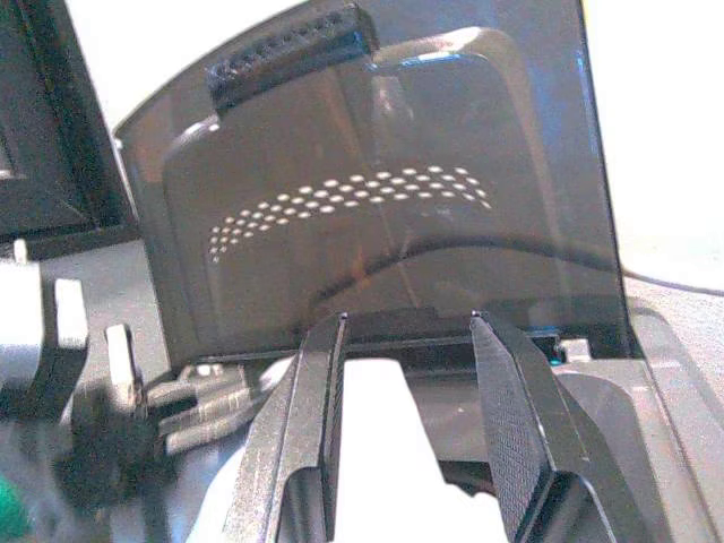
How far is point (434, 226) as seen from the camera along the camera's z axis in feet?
1.259

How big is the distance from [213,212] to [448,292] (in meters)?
0.252

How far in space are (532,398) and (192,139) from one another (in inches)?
17.87

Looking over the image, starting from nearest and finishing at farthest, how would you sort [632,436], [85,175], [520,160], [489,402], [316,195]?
[489,402] < [632,436] < [520,160] < [316,195] < [85,175]

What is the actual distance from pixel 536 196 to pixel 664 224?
0.202 metres

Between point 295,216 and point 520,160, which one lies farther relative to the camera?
point 295,216

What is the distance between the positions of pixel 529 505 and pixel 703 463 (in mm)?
198

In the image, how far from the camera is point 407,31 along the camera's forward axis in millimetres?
349

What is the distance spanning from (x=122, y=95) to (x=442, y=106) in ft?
1.689

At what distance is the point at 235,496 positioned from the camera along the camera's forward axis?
0.219ft

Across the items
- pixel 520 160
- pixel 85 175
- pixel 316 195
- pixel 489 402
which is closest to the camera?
pixel 489 402

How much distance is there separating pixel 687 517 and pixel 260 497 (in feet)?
0.737

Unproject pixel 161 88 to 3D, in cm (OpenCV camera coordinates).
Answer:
(-20.8, -17.8, 46.1)

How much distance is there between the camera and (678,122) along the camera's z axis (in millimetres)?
447

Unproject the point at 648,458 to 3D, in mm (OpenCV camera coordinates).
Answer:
(151, 104, 244)

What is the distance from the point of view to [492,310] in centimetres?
37.3

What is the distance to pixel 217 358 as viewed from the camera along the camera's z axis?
1.575 ft

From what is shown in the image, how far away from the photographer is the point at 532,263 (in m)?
0.353

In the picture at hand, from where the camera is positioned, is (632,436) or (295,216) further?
(295,216)

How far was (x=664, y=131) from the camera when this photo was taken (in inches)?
17.72

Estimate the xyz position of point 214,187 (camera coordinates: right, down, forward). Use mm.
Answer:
(-153, -78, 460)

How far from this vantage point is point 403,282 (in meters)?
0.406

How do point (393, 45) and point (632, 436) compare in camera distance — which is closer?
point (632, 436)
